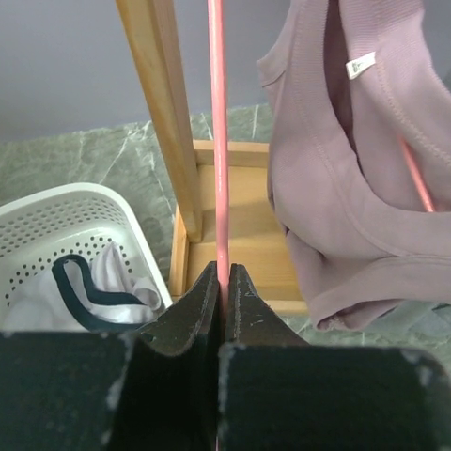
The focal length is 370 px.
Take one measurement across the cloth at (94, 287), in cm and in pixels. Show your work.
True span ≈ 15.5 cm
Edge pixels: (21, 287), (155, 287)
Span in pixels = 155 − 21 = 134 px
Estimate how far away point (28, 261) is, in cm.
50.2
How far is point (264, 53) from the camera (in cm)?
50.9
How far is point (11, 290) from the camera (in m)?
0.485
